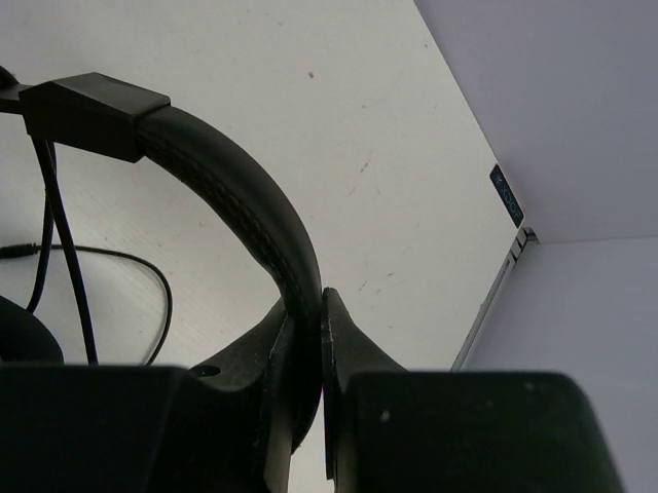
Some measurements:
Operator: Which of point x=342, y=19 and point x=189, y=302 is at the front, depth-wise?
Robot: point x=189, y=302
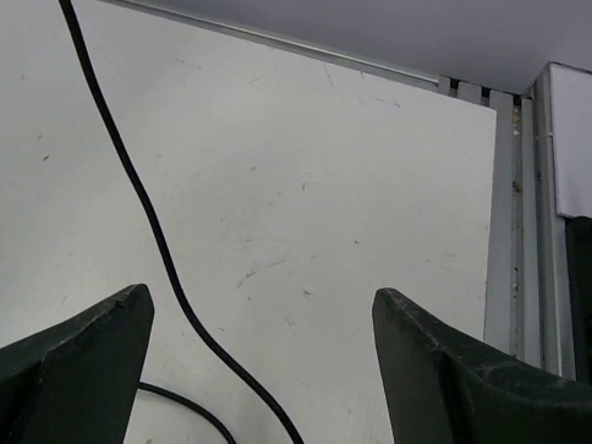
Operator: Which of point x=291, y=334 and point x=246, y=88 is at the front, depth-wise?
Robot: point x=291, y=334
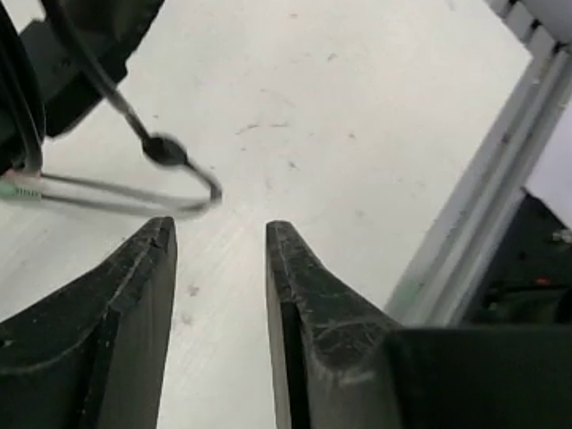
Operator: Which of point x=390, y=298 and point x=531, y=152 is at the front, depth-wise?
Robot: point x=390, y=298
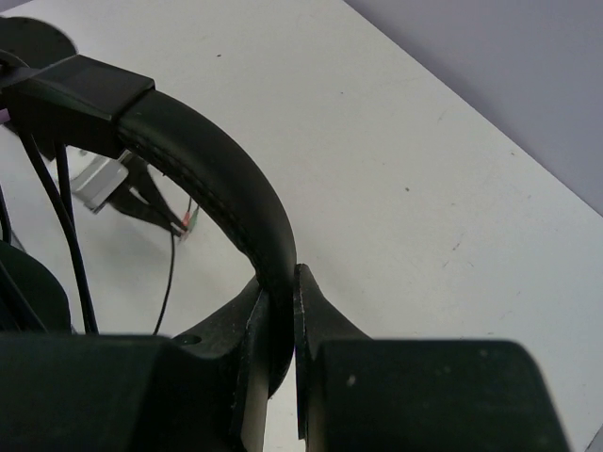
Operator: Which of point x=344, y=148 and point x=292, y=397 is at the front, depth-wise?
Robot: point x=292, y=397
